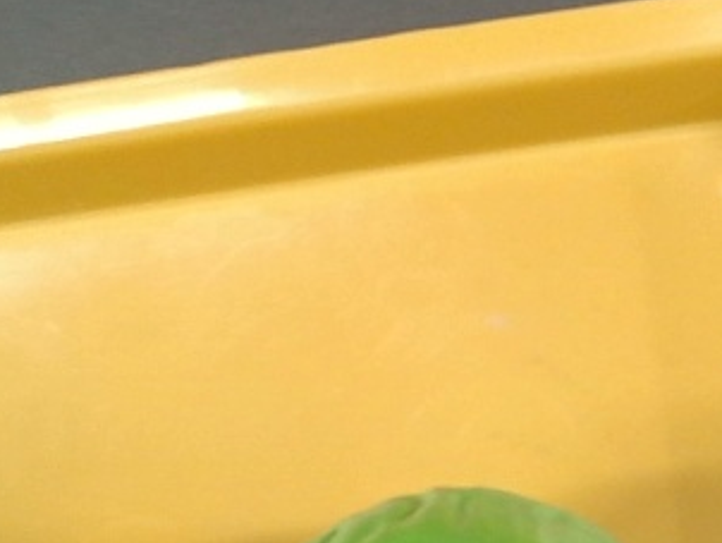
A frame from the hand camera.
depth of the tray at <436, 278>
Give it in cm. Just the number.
23.0

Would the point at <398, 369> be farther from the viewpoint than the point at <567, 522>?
yep

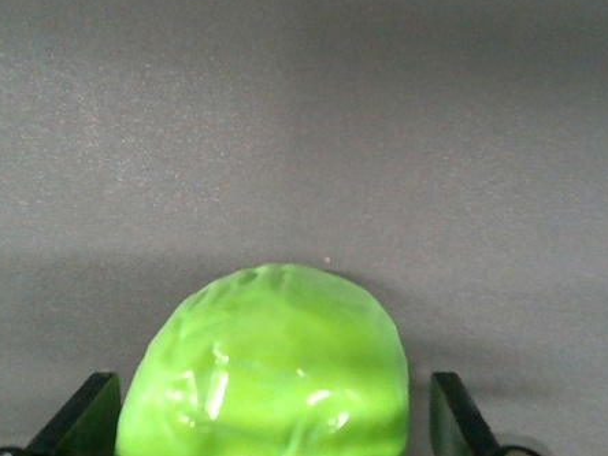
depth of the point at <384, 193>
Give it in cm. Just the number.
16.8

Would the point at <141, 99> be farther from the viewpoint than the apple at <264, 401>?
yep

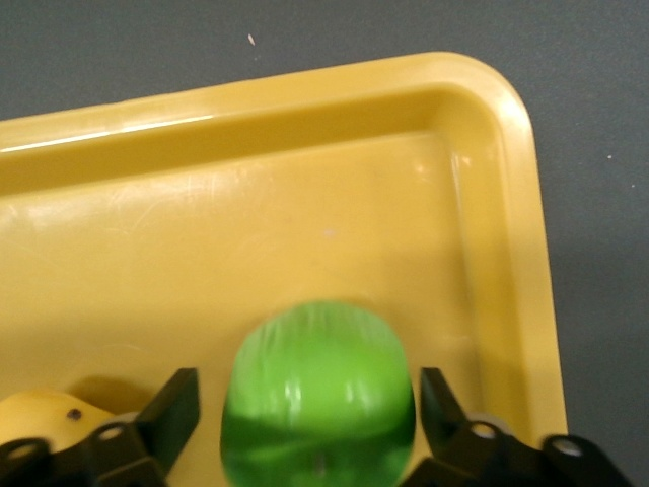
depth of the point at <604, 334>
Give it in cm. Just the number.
18.2

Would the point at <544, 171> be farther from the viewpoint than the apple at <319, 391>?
yep

